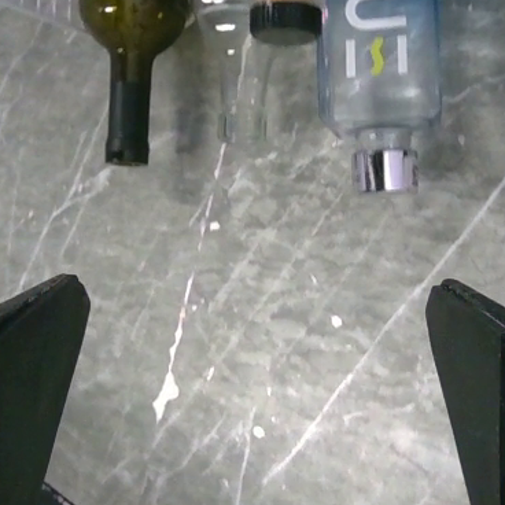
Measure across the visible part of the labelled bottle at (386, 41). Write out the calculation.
Physical size ~ 5.8 cm
Edges: (318, 44), (439, 39)
Size in pixels = sqrt((439 - 318)**2 + (44 - 39)**2) = 121 px
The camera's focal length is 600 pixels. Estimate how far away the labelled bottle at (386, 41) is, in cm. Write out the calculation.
Depth = focal length * physical size / size in pixels = 600 * 5.8 / 121 = 28.8 cm
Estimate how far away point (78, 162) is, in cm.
49.9
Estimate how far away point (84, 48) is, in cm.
50.4
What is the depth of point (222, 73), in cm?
42.0
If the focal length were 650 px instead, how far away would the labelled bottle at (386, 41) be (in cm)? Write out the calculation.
Depth = focal length * physical size / size in pixels = 650 * 5.8 / 121 = 31.2 cm
